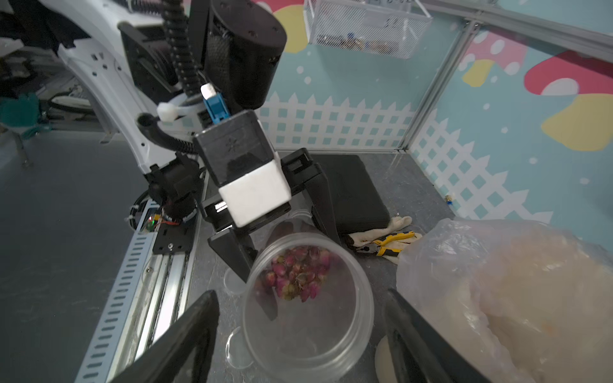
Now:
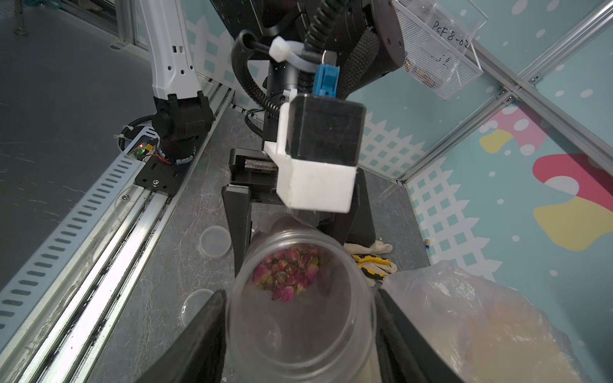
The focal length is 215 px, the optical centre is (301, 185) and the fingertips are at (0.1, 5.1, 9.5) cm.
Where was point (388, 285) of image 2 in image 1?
[403, 260]
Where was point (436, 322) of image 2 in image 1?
[446, 285]
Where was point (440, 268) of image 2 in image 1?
[441, 229]
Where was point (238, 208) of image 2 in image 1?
[228, 248]
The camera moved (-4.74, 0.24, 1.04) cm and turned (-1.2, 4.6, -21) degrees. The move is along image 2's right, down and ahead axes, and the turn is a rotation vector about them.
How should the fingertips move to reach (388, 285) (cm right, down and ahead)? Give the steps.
Match in image 1: (403, 260)
Lens distortion: small
Corrected for the turn = (403, 260) rotated by (1.2, -4.6, 21) degrees = (351, 280)
Shift in x = 351 - 388 = -37 px
Pixels from centre = 351 - 301 = 50 px
Depth = (focal length · move right - pixels from centre · move ahead) / shift = (215 · (-4.74) - 50 · 1.04) / (-37) = (-1019.1 - 52) / (-37) = -1071.1 / (-37) = 28.9 cm
Right of the camera ≈ 11.7 cm
Down from the camera ≈ 12.6 cm
From the fingertips = (right, down, depth) - fingertips = (11.7, 12.6, 28.9) - (0.1, 5.1, 9.5) = (11.6, 7.5, 19.4) cm
Is that point where the fingertips would close? no
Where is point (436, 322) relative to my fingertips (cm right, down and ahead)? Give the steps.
Match in image 1: (446, 285)
Lens distortion: small
Corrected for the turn = (446, 285) rotated by (1.2, -4.6, 21) degrees = (380, 315)
Shift in x = 380 - 436 = -56 px
Pixels from centre = 380 - 301 = 79 px
Depth = (focal length · move right - pixels from centre · move ahead) / shift = (215 · (-4.74) - 79 · 1.04) / (-56) = (-1019.1 - 82.16) / (-56) = -1101.26 / (-56) = 19.7 cm
Right of the camera ≈ 12.5 cm
Down from the camera ≈ 11.8 cm
From the fingertips = (right, down, depth) - fingertips = (12.5, 11.8, 19.7) - (0.1, 5.1, 9.5) = (12.4, 6.7, 10.2) cm
Is that point where the fingertips would close? no
